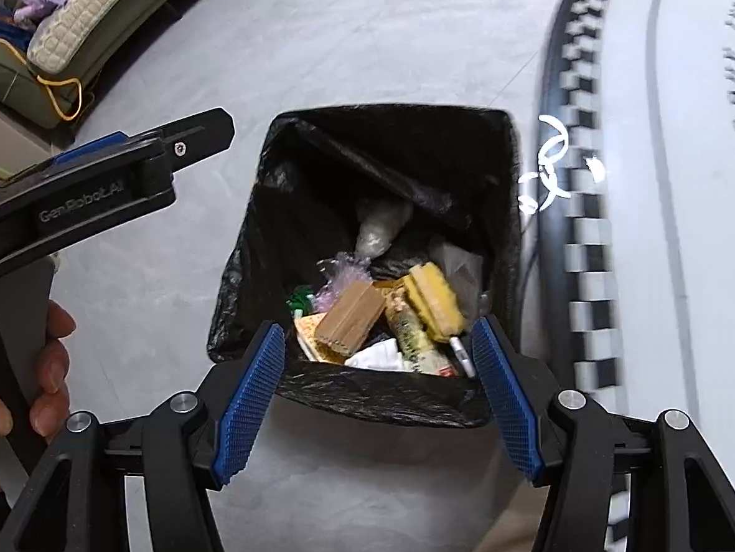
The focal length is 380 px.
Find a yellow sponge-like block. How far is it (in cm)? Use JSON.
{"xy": [429, 290], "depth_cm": 50.4}
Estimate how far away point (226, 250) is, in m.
0.730
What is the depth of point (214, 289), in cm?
70.9
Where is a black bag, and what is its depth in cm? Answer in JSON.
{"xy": [453, 160], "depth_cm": 48.8}
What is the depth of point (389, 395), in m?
0.358
